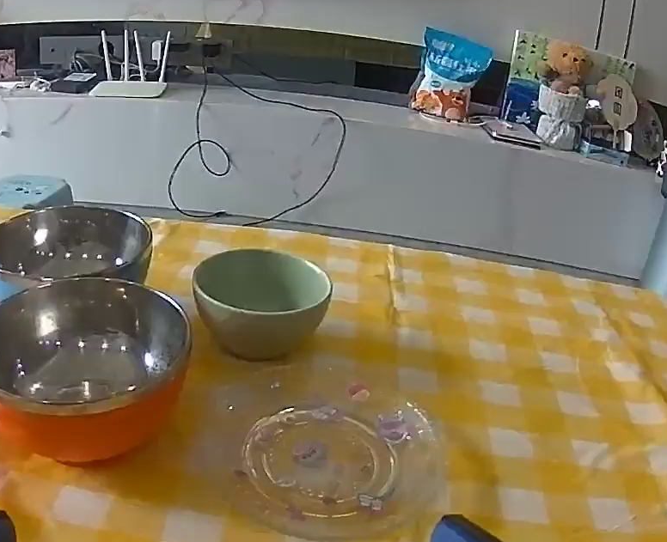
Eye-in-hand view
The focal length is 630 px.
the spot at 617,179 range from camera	1648 mm
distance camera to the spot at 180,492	329 mm
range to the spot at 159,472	340 mm
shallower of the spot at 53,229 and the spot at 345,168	the spot at 53,229
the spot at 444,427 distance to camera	416 mm
